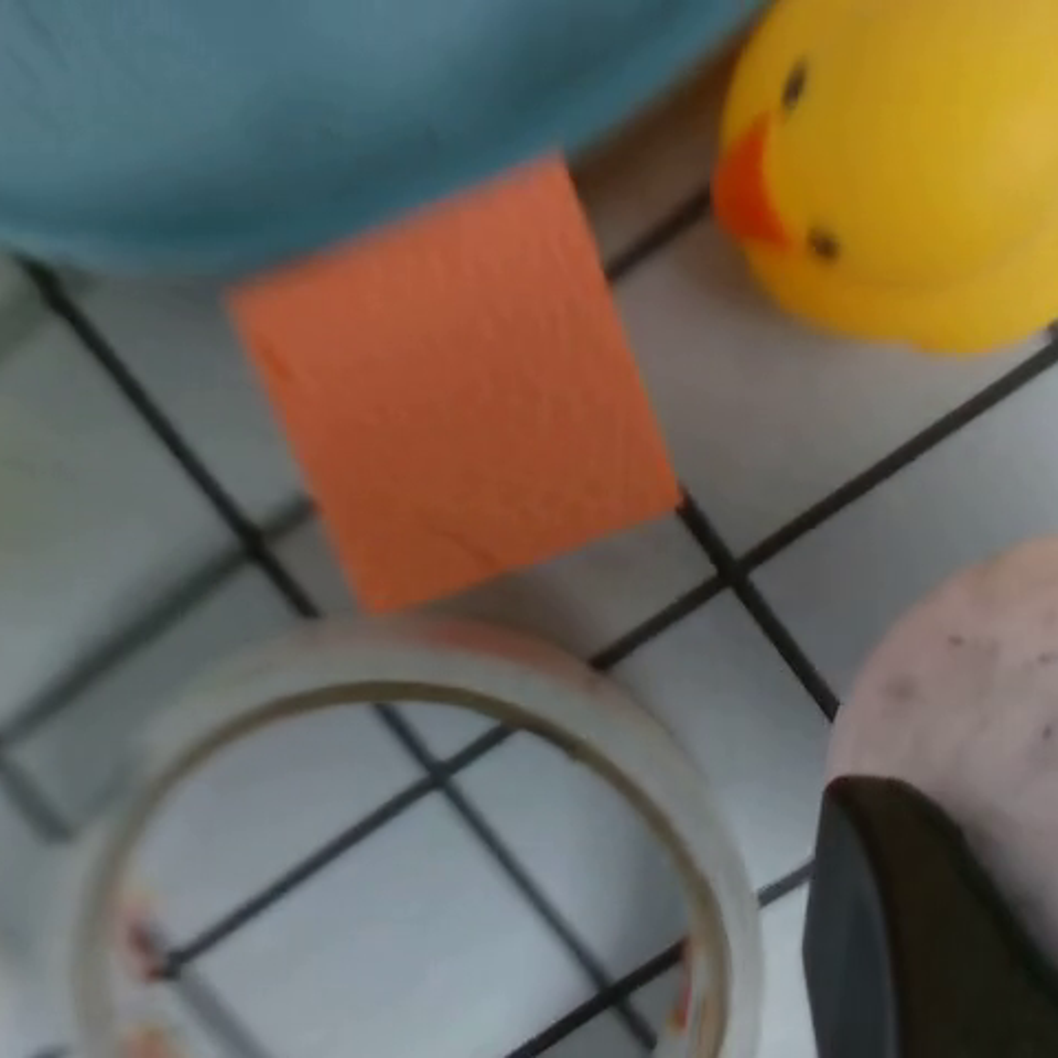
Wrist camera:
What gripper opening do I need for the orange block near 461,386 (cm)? 3.7 cm
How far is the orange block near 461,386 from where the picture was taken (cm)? 14.3 cm
